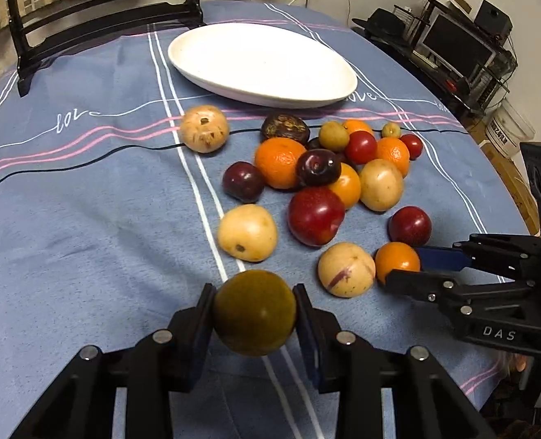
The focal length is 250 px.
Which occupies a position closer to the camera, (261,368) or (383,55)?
(261,368)

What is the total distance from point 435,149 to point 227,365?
0.372 metres

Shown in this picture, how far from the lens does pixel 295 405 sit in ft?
0.405

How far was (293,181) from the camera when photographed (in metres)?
0.192

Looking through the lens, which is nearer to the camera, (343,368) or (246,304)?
(343,368)

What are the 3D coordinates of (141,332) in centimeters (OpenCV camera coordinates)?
(-7.9, 7.0, 12.8)

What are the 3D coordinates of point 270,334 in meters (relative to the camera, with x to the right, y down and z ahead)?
(0.001, 0.046, 0.092)

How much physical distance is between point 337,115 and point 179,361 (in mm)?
296

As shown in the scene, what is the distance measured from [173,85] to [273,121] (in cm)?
14.1

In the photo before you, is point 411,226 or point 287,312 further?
point 411,226

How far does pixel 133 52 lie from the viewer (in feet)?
0.950

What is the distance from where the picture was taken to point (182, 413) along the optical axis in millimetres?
109

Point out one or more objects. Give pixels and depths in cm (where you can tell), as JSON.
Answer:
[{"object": "white oval plate", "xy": [334, 93]}, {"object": "blue tablecloth", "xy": [89, 232], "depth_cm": 14.9}, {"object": "black chair", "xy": [106, 27]}, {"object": "olive-green round fruit", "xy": [254, 313], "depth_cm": 9.3}]

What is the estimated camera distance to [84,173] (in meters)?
0.173

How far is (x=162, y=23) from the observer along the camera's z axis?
349 millimetres

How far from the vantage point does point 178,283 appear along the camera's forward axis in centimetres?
14.9

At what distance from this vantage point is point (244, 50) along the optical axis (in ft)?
1.066

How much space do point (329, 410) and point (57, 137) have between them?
0.345 m
